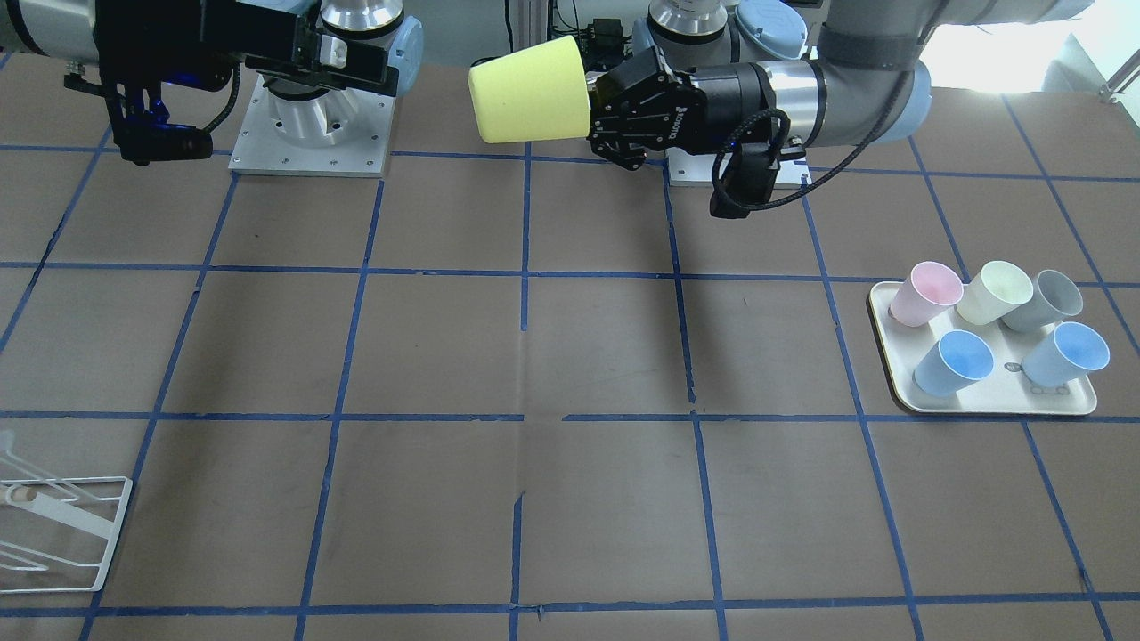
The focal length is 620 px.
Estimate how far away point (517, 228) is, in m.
1.009
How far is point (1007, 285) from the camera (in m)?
0.934
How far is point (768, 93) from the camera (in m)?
0.516
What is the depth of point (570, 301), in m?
0.948
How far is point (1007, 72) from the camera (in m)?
2.755
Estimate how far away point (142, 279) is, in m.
0.934
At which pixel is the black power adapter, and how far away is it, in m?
(605, 35), 2.231 m
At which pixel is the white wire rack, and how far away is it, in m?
(59, 534), 0.744 m
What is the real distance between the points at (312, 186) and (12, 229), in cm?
44.5
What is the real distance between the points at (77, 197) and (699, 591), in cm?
111.6
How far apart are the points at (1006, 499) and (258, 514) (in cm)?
97.1
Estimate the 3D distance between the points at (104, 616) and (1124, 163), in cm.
174.3
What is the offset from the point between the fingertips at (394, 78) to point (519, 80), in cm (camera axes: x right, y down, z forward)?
9.1, -0.2, 0.7
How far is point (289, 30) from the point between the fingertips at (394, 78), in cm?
9.6
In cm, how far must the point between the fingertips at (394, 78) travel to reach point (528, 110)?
10.0
